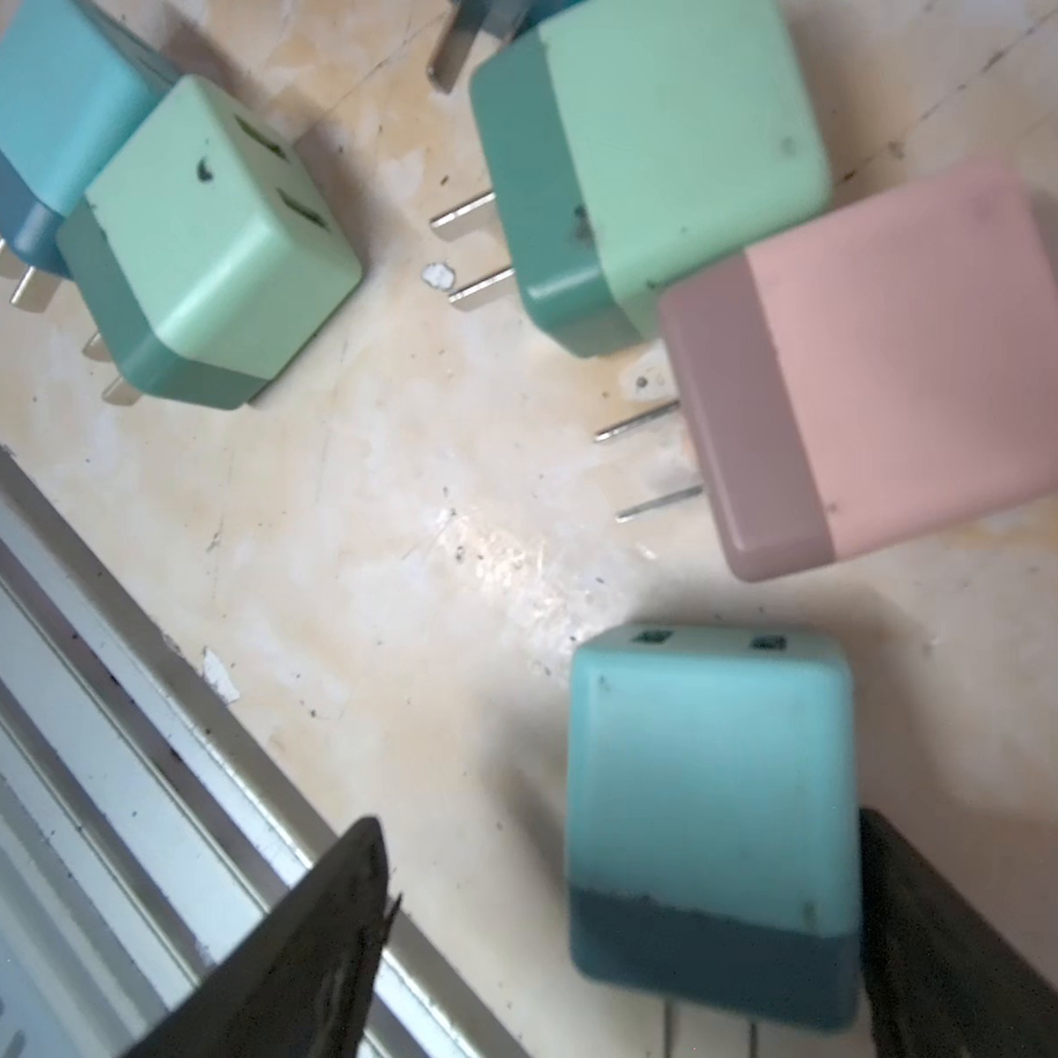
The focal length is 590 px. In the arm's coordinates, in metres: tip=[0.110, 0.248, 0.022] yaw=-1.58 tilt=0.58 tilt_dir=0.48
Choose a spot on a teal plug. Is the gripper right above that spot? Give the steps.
Teal plug: pixel (714, 786)
Going straight down, the gripper lands at: (607, 858)
Gap right in the image ≈ 0.018 m
Gap up in the image ≈ 0.015 m
Image right, in the arm's axes = (cos(yaw), sin(yaw)) = (cos(-1.58), sin(-1.58)) = (-0.009, -1.000)
Image up, in the arm's axes = (-sin(yaw), cos(yaw)) = (1.000, -0.009)
Move = gap right · image right + gap up · image up = 0.018 · (-0.009, -1.000) + 0.015 · (1.000, -0.009) = (0.015, -0.018) m
New position = tip + move = (0.110, 0.248) + (0.015, -0.018) = (0.125, 0.230) m
Distance to move = √(0.015² + (-0.018)²) = 0.023 m
Lined up (within 0.02 m)? 0.023 ≥ 0.02, so no
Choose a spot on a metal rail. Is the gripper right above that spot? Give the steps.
Metal rail: pixel (26, 588)
Going straight down, the gripper lands at: (607, 858)
Gap right in the image ≈ -0.175 m
Gap up in the image ≈ 0.034 m
Image right, in the arm's axes = (cos(yaw), sin(yaw)) = (cos(-1.58), sin(-1.58)) = (-0.009, -1.000)
Image up, in the arm's axes = (-sin(yaw), cos(yaw)) = (1.000, -0.009)
Move = gap right · image right + gap up · image up = -0.175 · (-0.009, -1.000) + 0.034 · (1.000, -0.009) = (0.036, 0.175) m
New position = tip + move = (0.110, 0.248) + (0.036, 0.175) = (0.146, 0.423) m
Distance to move = √(0.036² + 0.175²) = 0.179 m
Lined up (within 0.02 m)? 0.179 ≥ 0.02, so no
